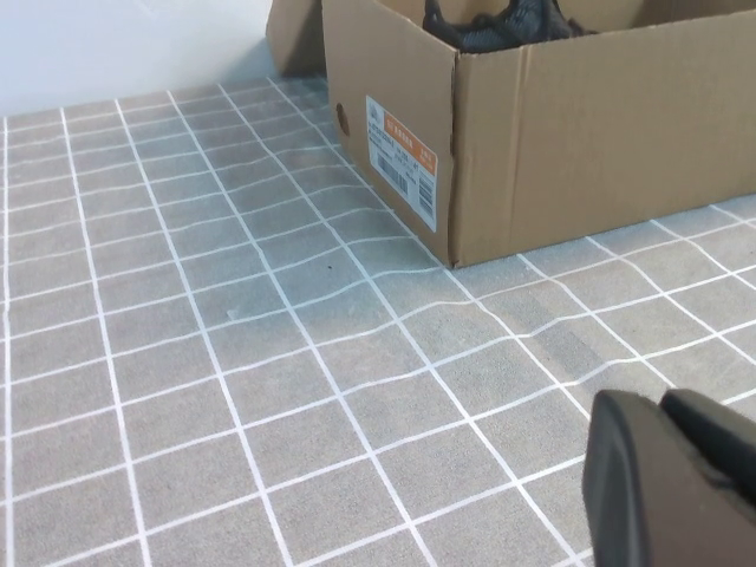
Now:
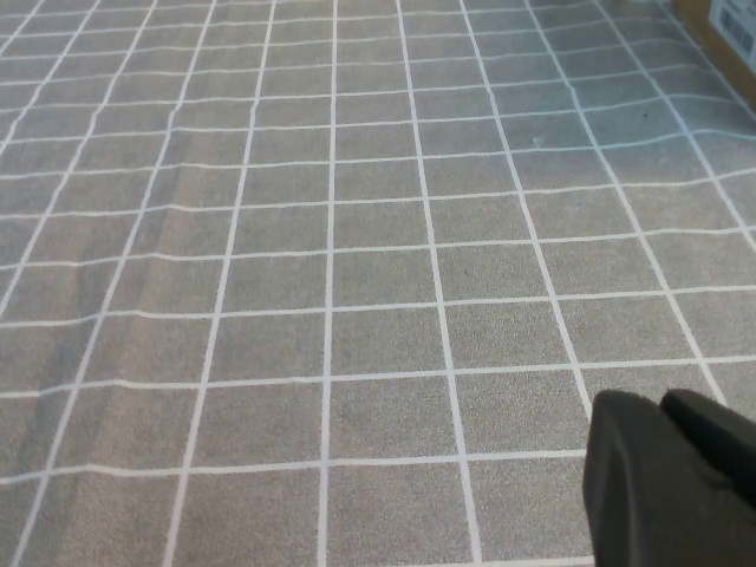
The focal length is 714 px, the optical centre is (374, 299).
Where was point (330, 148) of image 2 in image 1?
[5, 366]
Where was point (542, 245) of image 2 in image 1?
[247, 431]
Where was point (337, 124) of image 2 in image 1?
[12, 336]
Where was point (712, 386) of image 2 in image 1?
[423, 551]
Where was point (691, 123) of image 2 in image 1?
[370, 268]
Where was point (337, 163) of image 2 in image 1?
[13, 384]
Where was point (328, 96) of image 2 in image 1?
[2, 303]
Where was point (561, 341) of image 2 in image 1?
[276, 544]
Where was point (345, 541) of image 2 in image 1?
out of view
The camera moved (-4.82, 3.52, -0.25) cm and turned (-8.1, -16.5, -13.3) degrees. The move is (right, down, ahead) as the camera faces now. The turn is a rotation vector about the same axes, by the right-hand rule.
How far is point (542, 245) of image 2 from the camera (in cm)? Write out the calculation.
Same point in image 1: (247, 431)
Lens distortion: small
With the camera's turn undone = (247, 431) rotated by (8.1, 16.5, 13.3) degrees = (438, 320)
Disparity in x = 438 - 542 = -104 px
Pixels from centre = 438 - 374 = 64 px
Depth = (focal length * move right - pixels from centre * move ahead) / disparity = (714 * (-4.82) - 64 * (-0.25)) / (-104) = (-3441.48 - (-16)) / (-104) = -3425.48 / (-104) = 32.9 cm
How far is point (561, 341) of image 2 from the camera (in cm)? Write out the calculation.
Same point in image 1: (276, 544)
Lens distortion: small
With the camera's turn undone = (276, 544) rotated by (8.1, 16.5, 13.3) degrees = (441, 430)
Disparity in x = 441 - 561 = -120 px
Pixels from centre = 441 - 374 = 67 px
Depth = (focal length * move right - pixels from centre * move ahead) / disparity = (714 * (-4.82) - 67 * (-0.25)) / (-120) = (-3441.48 - (-16.75)) / (-120) = -3424.73 / (-120) = 28.5 cm
